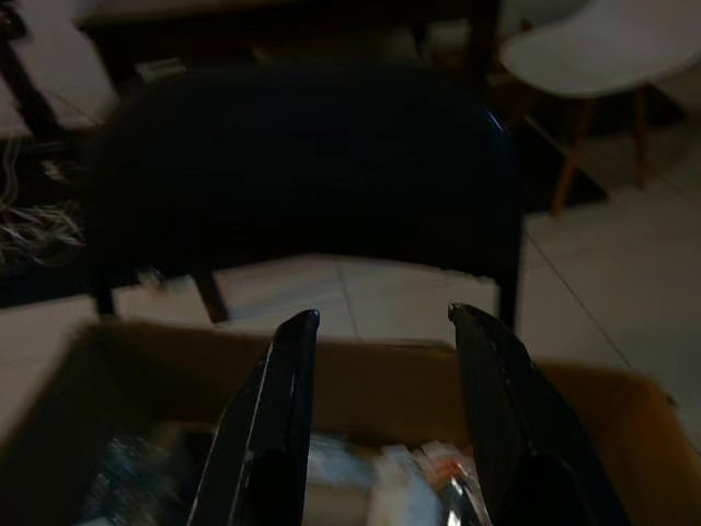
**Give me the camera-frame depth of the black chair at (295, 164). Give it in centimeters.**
39.7 centimeters.

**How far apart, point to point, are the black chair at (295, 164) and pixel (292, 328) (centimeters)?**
Roughly 31.7 centimeters.

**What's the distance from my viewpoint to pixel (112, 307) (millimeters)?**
Close to 453 millimeters.

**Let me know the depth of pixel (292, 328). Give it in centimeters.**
Around 9.8 centimeters.

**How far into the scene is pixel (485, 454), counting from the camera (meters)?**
Approximately 0.084 meters.

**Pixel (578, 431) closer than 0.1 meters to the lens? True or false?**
true

